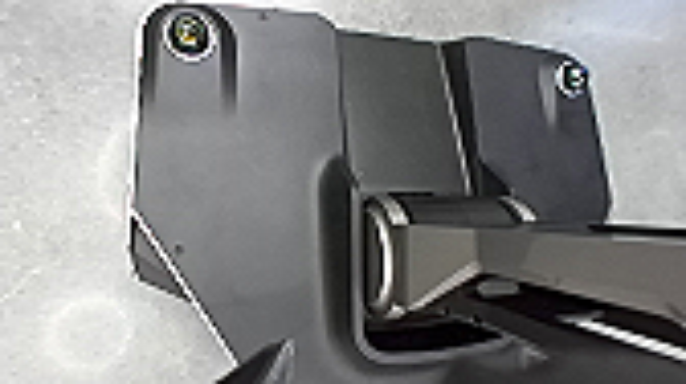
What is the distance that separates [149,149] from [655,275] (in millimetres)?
417

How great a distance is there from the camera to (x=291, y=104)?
1.423ft

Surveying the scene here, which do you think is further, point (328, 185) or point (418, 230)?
point (328, 185)

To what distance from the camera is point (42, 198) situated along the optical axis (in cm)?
62.1

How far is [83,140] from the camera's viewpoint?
0.639 meters

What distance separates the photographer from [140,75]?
0.391 meters

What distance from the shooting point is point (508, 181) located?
50.7cm

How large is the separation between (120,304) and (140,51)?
46.3cm

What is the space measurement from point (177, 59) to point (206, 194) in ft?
0.496

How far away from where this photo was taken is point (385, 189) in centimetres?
47.9

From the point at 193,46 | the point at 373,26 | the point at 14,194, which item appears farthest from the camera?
the point at 373,26

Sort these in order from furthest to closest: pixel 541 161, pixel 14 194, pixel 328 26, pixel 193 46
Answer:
pixel 14 194
pixel 541 161
pixel 328 26
pixel 193 46

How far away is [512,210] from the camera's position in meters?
0.401

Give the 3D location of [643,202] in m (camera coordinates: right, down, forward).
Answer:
(0.835, 0.028, 1.029)

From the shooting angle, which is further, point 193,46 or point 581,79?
point 581,79

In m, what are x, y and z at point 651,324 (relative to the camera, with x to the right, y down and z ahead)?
(0.186, 0.080, 0.223)

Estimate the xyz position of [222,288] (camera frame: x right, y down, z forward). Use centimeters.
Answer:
(-12.2, 9.7, 37.5)

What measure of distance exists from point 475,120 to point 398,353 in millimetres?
323

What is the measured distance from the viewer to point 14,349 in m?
0.601

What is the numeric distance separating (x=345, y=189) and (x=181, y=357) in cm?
48.7

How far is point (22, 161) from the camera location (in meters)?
0.615

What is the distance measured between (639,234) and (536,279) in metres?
0.078

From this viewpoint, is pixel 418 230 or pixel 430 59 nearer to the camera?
pixel 418 230
